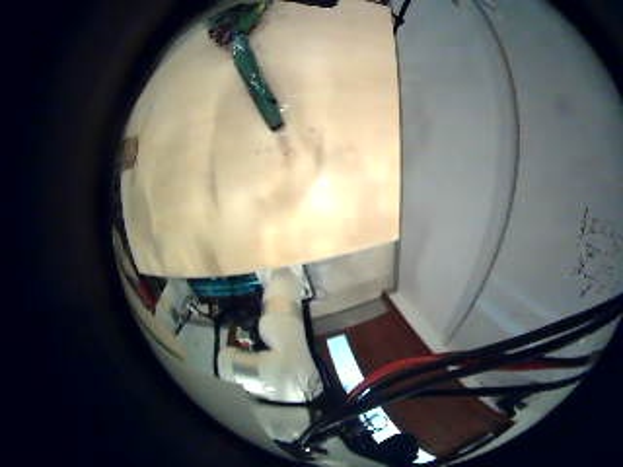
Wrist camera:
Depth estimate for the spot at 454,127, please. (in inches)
Maybe 25.6 inches.
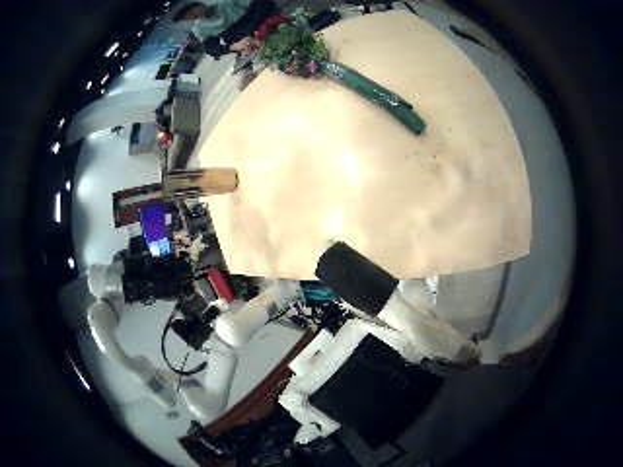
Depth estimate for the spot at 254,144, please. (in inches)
Maybe 18.0 inches.
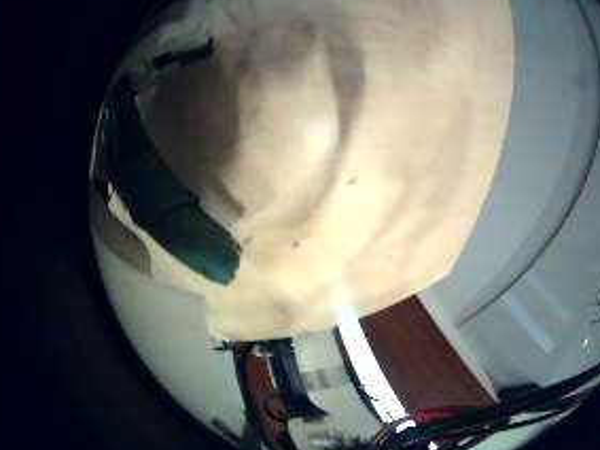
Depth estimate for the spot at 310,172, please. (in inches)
Maybe 4.1 inches.
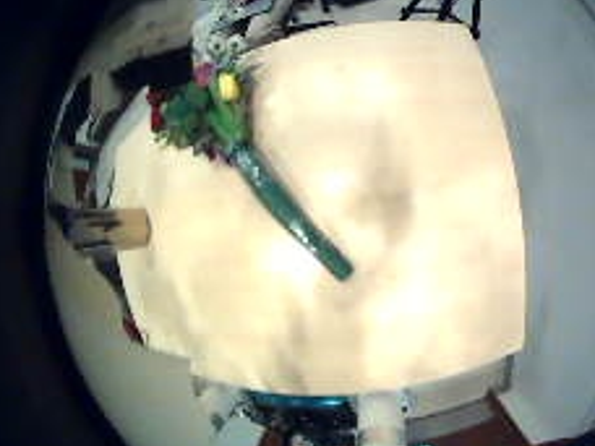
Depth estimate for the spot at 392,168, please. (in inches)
Maybe 11.2 inches.
